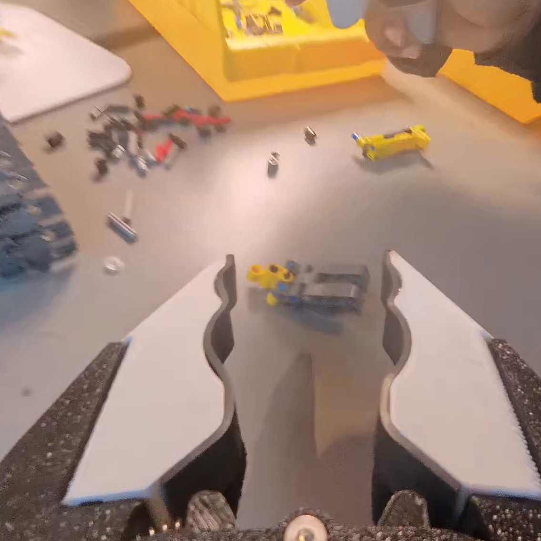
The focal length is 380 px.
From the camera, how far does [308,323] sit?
0.21 meters

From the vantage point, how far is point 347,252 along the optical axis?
0.815ft

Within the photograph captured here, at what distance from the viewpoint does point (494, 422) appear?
0.217 ft

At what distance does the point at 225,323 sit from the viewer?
10.7cm

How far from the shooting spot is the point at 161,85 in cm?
36.0

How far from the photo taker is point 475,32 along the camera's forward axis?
24.6 centimetres

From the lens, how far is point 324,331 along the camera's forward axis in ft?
0.68

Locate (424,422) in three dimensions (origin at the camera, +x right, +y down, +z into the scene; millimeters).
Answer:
(30, 29, 68)

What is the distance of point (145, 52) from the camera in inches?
15.55

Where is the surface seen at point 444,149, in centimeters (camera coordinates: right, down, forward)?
(16.2, -10.7, 33.8)

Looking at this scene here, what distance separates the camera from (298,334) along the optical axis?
0.21 metres

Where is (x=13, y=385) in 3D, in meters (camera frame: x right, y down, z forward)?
(-0.110, 0.052, 0.182)
